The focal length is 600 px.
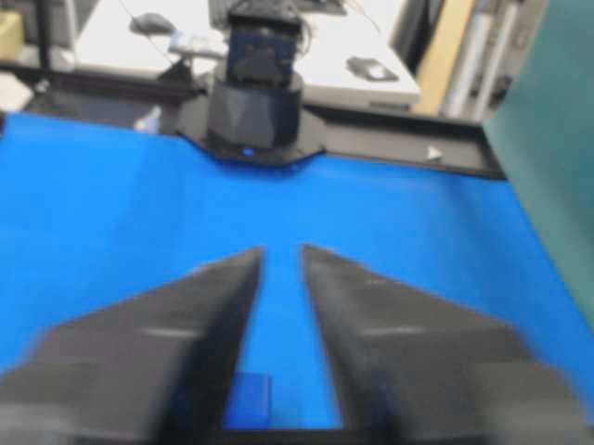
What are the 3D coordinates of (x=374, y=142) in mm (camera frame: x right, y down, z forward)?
(117, -129, 874)

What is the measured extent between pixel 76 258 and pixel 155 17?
87.1 cm

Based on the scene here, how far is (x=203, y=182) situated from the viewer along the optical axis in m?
0.718

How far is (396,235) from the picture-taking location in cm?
69.5

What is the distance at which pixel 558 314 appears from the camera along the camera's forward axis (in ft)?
2.062

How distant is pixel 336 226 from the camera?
2.266 feet

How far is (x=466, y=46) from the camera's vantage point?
2.554 m

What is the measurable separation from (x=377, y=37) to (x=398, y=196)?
0.785m

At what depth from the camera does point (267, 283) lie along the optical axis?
1.942 feet

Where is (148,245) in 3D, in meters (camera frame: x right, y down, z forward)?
(-0.146, 0.014, 0.604)

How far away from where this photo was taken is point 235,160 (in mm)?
746

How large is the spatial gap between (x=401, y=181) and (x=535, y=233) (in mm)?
180

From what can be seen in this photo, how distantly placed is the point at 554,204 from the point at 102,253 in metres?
0.522

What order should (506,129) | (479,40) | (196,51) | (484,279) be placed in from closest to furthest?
(484,279) < (506,129) < (196,51) < (479,40)

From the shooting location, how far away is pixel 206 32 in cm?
129.2

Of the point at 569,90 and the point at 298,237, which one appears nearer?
the point at 298,237

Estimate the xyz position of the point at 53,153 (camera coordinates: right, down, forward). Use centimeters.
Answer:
(-28.3, -9.1, 70.9)

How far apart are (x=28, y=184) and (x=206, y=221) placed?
19.6 centimetres

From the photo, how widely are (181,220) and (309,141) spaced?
239 mm

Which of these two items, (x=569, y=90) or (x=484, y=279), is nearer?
(x=484, y=279)

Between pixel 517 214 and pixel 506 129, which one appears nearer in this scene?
pixel 517 214

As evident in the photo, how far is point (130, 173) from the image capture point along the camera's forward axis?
0.704 meters

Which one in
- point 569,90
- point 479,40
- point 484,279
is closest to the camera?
point 484,279
